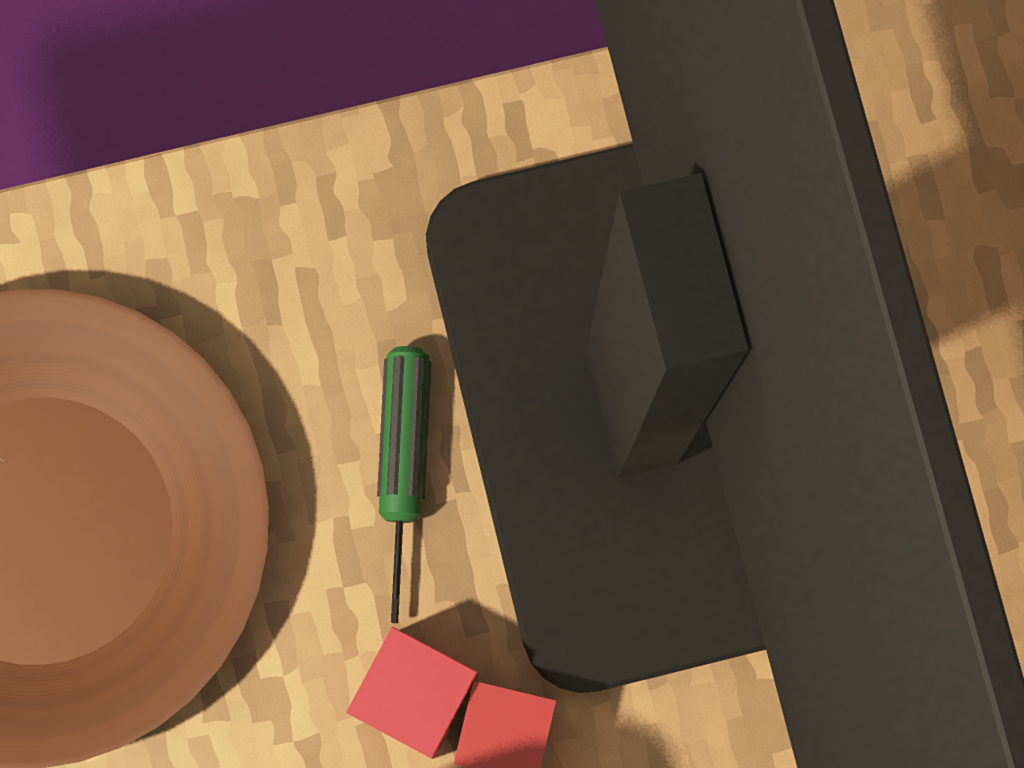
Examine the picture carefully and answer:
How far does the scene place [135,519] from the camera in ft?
3.013

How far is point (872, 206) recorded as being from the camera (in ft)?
1.537

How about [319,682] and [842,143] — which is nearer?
[842,143]

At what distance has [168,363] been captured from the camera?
35.94 inches

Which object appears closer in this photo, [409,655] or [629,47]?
[629,47]

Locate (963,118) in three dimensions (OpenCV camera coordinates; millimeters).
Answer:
(194, -114, 952)

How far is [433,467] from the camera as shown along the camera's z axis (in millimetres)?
926

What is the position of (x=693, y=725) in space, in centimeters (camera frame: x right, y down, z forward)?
(7.4, 14.0, 91.0)

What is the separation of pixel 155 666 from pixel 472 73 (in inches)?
37.39

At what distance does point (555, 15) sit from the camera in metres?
1.777

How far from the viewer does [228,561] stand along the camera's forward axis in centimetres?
90.3

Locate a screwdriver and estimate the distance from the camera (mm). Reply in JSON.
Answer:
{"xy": [403, 446], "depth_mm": 909}

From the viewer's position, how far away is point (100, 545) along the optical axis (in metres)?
0.917

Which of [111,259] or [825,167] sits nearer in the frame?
[825,167]

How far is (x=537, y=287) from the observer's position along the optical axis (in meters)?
0.929

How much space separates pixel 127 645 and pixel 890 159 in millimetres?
381

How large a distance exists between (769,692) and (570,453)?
12.8 cm

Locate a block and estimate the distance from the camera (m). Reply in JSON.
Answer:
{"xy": [412, 693], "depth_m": 0.873}

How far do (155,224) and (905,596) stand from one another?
0.506 m
